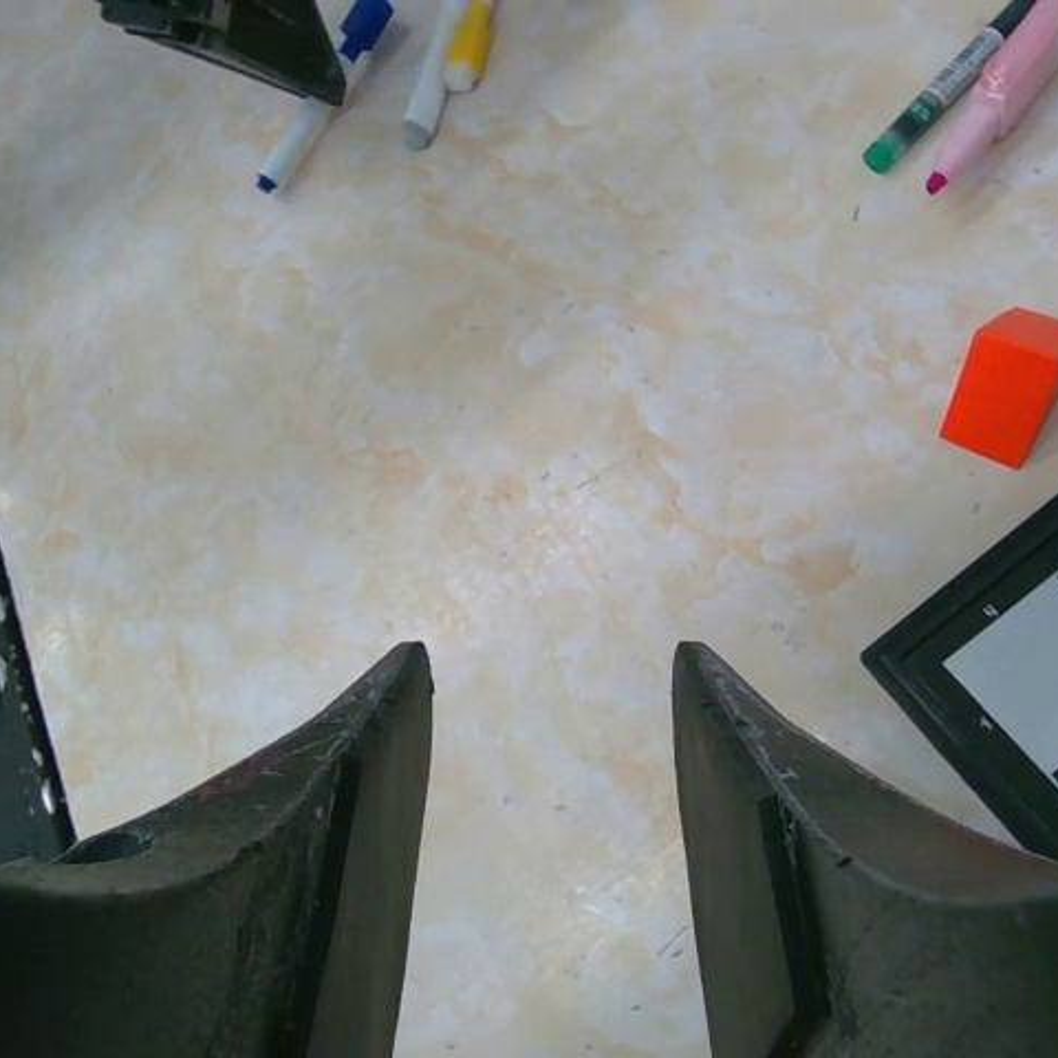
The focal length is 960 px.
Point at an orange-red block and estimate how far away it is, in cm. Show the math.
Position in the image: (1028, 347)
Edge pixels: (977, 452), (1045, 316)
Size in pixels = √((1045 − 977)² + (452 − 316)²) = 152 px
Real size ≈ 4.4 cm
Depth = focal length × real size / size in pixels = 960 × 4.4 / 152 = 27.8 cm
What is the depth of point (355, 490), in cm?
35.9
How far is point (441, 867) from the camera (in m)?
0.298
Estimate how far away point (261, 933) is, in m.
0.063
